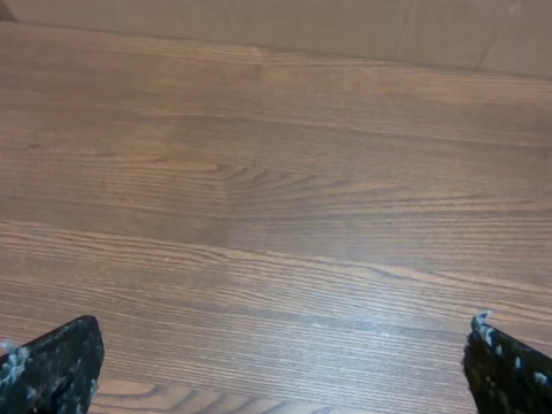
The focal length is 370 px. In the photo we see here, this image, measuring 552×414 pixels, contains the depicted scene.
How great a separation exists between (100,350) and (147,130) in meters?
0.505

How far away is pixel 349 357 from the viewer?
1.338 feet

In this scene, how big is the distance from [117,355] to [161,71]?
17.25 inches

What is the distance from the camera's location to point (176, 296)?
17.31 inches

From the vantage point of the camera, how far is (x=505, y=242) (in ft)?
1.557

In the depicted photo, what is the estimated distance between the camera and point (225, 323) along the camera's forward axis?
425 mm

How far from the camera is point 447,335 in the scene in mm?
418

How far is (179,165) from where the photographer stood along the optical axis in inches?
20.85

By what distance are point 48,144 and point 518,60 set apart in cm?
74.9

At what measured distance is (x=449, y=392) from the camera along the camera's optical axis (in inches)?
15.36

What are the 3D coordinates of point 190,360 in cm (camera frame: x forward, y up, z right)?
(40.6, -16.6, -9.2)

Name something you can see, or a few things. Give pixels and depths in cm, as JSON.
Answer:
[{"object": "pale wall", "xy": [381, 28], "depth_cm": 59.2}]

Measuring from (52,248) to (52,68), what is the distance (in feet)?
1.086

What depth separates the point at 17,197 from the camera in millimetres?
502

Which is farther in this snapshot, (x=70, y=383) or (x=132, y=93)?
(x=132, y=93)

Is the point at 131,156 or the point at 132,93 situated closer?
the point at 131,156

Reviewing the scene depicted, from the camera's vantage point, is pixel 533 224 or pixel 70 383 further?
pixel 533 224

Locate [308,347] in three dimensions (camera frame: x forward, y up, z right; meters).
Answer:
(0.413, -0.156, 0.037)
